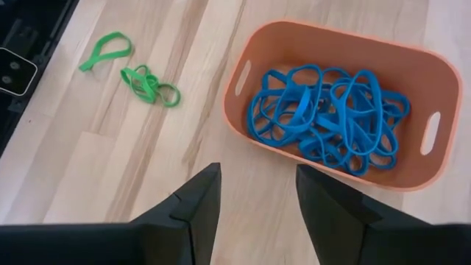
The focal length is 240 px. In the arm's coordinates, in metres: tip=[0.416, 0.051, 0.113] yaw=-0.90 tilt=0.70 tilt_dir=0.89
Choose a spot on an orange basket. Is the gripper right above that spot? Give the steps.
Orange basket: at (288, 44)
Spot straight below the gripper: (269, 193)
Offset right in the image ≈ 0.023 m
Offset up in the image ≈ 0.124 m
Image right, in the arm's axes = (cos(yaw), sin(yaw)) = (cos(-0.90), sin(-0.90)) = (0.622, -0.783)
Image up, in the arm's axes = (-sin(yaw), cos(yaw)) = (0.783, 0.622)
Move = offset right × image right + offset up × image up = 0.023 × (0.622, -0.783) + 0.124 × (0.783, 0.622) = (0.111, 0.059) m
Goal = tip + move = (0.416, 0.051) + (0.111, 0.059) = (0.527, 0.110) m
Distance to move = √(0.111² + 0.059²) = 0.126 m
Lined up (within 0.02 m)? 0.126 ≥ 0.02, so no
